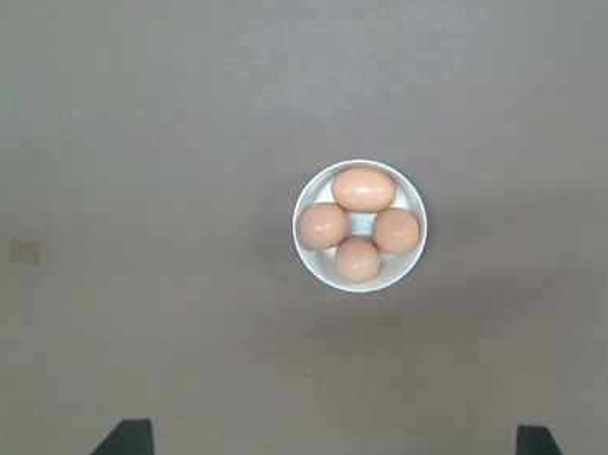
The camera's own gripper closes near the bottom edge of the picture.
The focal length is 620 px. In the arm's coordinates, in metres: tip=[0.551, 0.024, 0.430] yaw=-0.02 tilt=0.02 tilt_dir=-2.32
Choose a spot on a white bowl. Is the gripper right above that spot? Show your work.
White bowl: pixel (319, 263)
Going straight down, the gripper lands at: (370, 220)
Offset right in the picture ≈ -0.046 m
Offset up in the picture ≈ -0.036 m
Picture right, in the arm's axes = (cos(yaw), sin(yaw)) = (cos(-0.02), sin(-0.02)) = (1.000, -0.020)
Picture up, in the arm's axes = (-sin(yaw), cos(yaw)) = (0.020, 1.000)
Move = offset right × picture right + offset up × picture up = -0.046 × (1.000, -0.020) + (-0.036) × (0.020, 1.000) = (-0.047, -0.035) m
Goal = tip + move = (0.551, 0.024) + (-0.047, -0.035) = (0.504, -0.011) m
Distance to move = √((-0.047)² + (-0.035)²) = 0.059 m
Lined up (within 0.02 m)? 0.059 ≥ 0.02, so no
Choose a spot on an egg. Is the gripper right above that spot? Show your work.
Egg: pixel (362, 188)
Going straight down, the gripper lands at: (370, 220)
Offset right in the picture ≈ -0.007 m
Offset up in the picture ≈ 0.033 m
Picture right, in the arm's axes = (cos(yaw), sin(yaw)) = (cos(-0.02), sin(-0.02)) = (1.000, -0.020)
Picture up, in the arm's axes = (-sin(yaw), cos(yaw)) = (0.020, 1.000)
Move = offset right × picture right + offset up × picture up = -0.007 × (1.000, -0.020) + 0.033 × (0.020, 1.000) = (-0.006, 0.033) m
Goal = tip + move = (0.551, 0.024) + (-0.006, 0.033) = (0.545, 0.057) m
Distance to move = √((-0.006)² + 0.033²) = 0.034 m
Lined up (within 0.02 m)? 0.034 ≥ 0.02, so no
